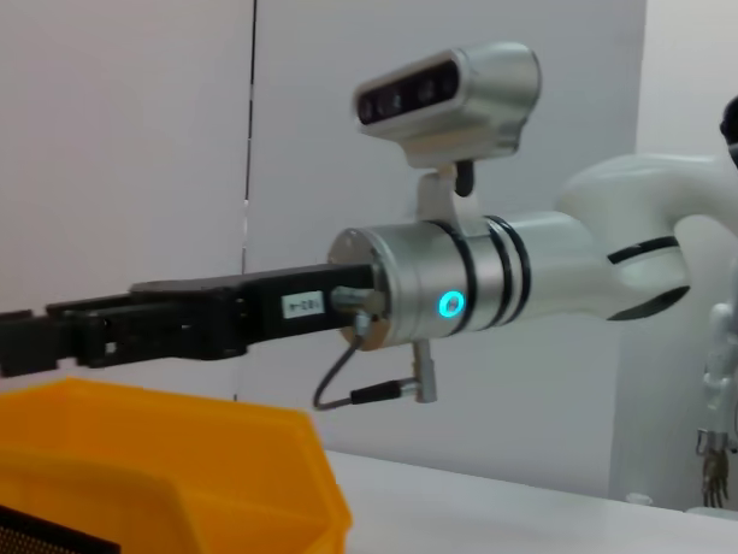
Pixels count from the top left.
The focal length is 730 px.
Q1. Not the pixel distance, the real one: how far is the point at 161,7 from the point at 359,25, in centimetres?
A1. 20.9

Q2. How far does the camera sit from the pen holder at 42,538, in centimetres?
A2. 29.3

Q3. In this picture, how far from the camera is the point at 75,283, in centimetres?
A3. 57.2

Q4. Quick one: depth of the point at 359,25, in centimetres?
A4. 76.4

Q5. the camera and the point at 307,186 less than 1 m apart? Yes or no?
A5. yes

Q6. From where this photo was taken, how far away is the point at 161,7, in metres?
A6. 0.646

